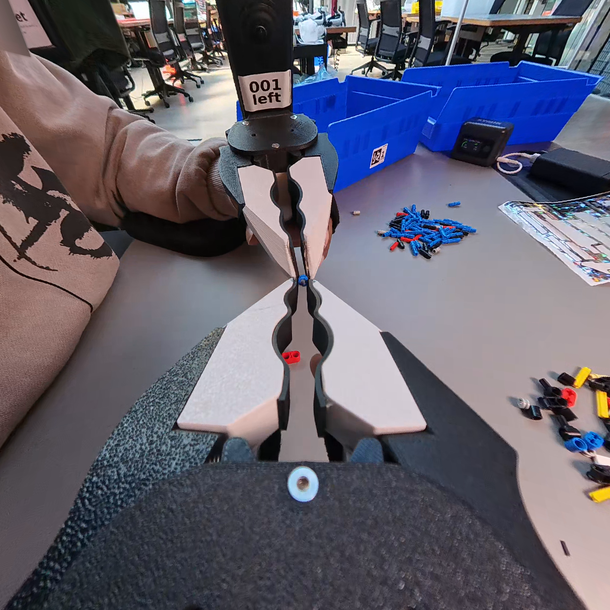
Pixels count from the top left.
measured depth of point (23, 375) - 192 mm
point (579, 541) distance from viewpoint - 142 mm
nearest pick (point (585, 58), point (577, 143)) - point (577, 143)
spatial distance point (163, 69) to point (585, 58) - 6265 mm
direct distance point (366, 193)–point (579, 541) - 416 mm
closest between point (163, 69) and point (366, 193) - point (366, 193)
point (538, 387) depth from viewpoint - 199 mm
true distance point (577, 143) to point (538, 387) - 3504 mm
